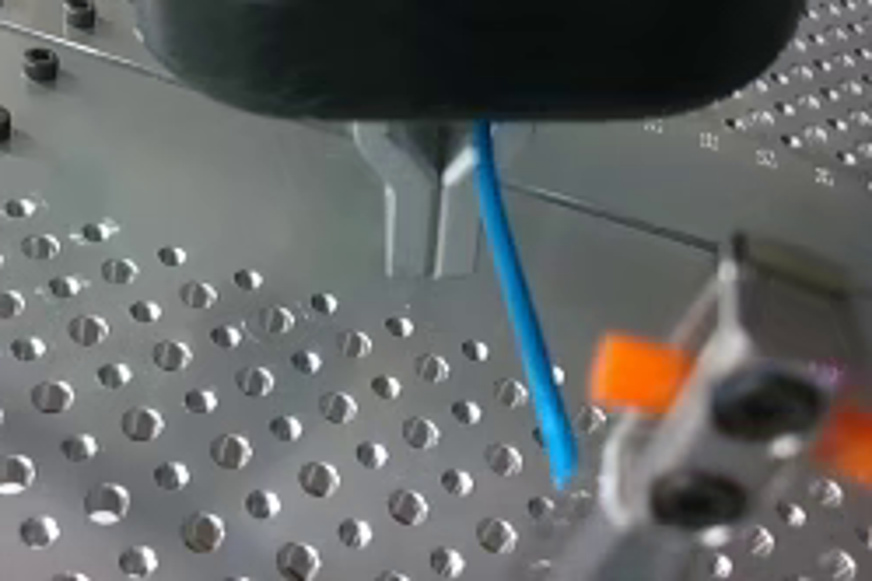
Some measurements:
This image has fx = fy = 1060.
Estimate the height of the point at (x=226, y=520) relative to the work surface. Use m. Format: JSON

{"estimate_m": 0.000}

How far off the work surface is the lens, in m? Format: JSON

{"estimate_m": 0.199}

